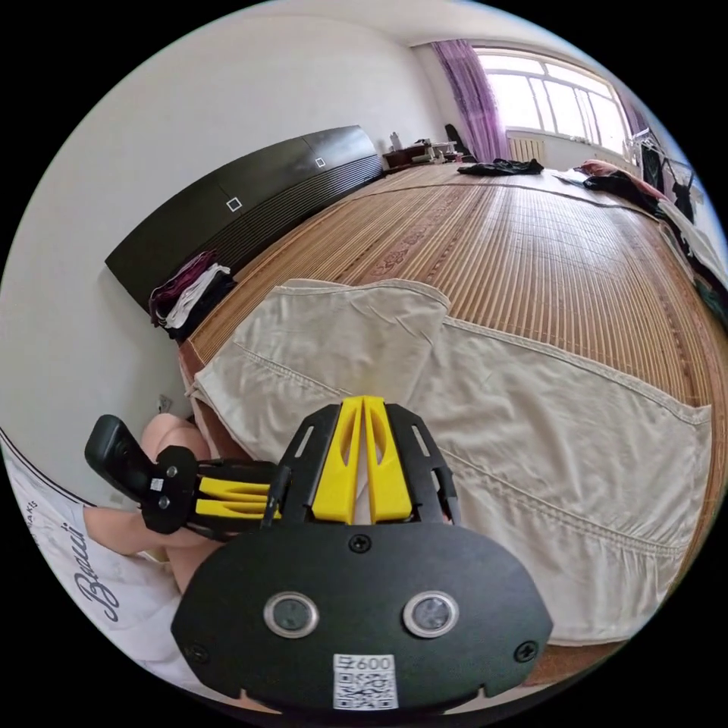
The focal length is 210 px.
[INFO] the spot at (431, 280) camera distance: 37.9 cm
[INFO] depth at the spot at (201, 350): 62.8 cm
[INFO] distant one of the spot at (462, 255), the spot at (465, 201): the spot at (465, 201)
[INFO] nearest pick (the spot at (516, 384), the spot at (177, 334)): the spot at (516, 384)
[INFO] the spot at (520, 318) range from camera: 26.2 cm
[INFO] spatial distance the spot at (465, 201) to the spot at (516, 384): 73.6 cm
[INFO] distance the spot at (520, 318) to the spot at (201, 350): 87.9 cm
